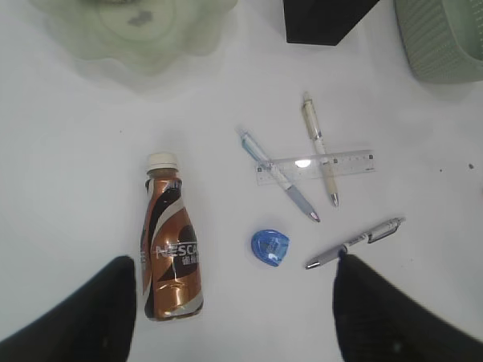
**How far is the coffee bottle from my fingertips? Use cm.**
It measures 26.5 centimeters.

